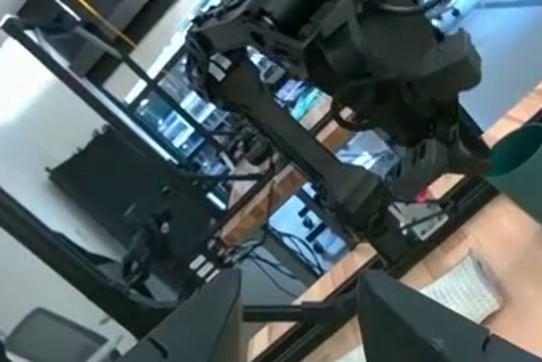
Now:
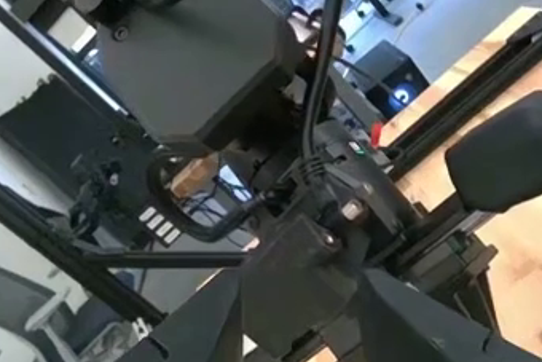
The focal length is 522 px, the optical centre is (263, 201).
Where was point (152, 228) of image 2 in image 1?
[202, 276]
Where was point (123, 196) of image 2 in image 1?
[174, 245]
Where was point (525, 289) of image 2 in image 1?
out of view
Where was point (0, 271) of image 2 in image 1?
[55, 318]
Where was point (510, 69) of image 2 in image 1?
out of view
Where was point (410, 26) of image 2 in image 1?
hidden
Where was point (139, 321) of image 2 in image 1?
out of view
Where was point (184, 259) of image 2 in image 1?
hidden
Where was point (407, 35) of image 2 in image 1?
hidden
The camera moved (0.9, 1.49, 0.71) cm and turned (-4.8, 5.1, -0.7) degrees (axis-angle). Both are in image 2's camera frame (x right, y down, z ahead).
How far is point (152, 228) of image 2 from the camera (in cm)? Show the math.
Same point in image 1: (202, 276)
Lens distortion: small
Without the rotation = (202, 276) rotated by (4.8, -5.1, 0.7) degrees = (154, 231)
Disparity in y = 231 - 228 = 3 px, too small to triangulate
Depth ≈ 203.5 cm
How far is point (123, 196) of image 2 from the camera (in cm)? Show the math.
Same point in image 1: (174, 245)
Lens distortion: small
Without the rotation = (174, 245) rotated by (4.8, -5.1, 0.7) degrees = (125, 200)
Disparity in y = 200 - 196 = 4 px, too small to triangulate
Depth ≈ 209.2 cm
